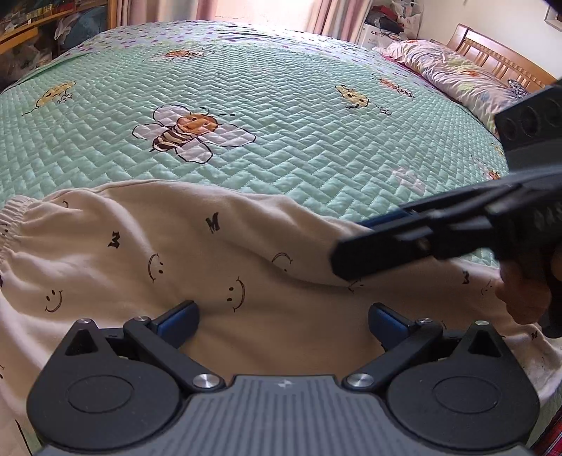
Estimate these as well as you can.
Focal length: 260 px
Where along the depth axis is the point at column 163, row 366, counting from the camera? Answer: 7 cm.
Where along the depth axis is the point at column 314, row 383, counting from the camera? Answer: 6 cm.
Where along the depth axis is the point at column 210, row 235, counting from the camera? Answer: 15 cm.
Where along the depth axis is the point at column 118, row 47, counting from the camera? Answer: 53 cm.
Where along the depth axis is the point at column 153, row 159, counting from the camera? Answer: 22 cm.
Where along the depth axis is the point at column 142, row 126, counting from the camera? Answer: 25 cm.
